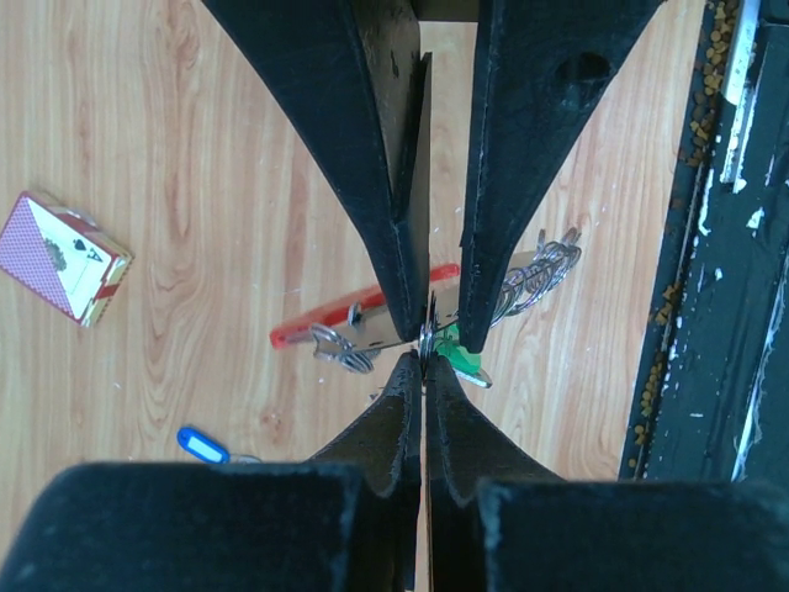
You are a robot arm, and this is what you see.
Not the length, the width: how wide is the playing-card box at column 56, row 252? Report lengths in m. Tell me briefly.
The width across the playing-card box at column 56, row 252 works out to 0.095 metres.

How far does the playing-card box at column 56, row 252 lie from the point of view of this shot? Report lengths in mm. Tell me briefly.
The distance between the lens and the playing-card box at column 56, row 252 is 404 millimetres.

